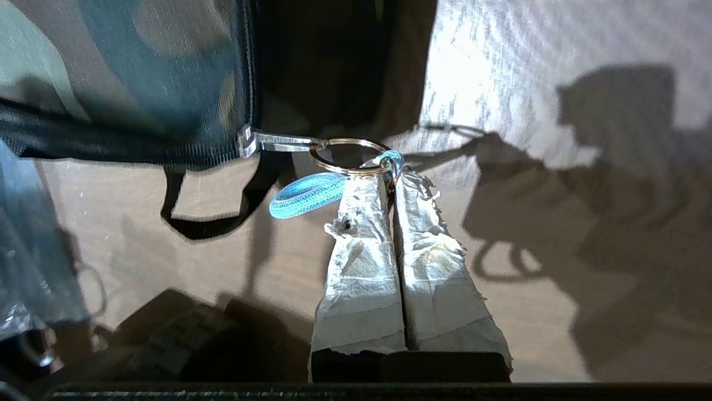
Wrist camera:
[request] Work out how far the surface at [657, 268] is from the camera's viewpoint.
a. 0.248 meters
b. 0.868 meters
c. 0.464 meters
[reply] a
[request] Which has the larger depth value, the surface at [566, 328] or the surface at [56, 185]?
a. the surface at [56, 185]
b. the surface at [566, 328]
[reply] a
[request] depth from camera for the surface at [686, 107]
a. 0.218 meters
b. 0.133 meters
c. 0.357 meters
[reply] a
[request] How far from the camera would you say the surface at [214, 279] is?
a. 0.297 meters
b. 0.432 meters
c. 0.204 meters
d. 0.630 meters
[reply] b
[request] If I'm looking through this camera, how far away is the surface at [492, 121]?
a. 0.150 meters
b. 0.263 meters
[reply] b
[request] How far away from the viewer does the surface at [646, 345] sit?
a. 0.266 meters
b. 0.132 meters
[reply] a
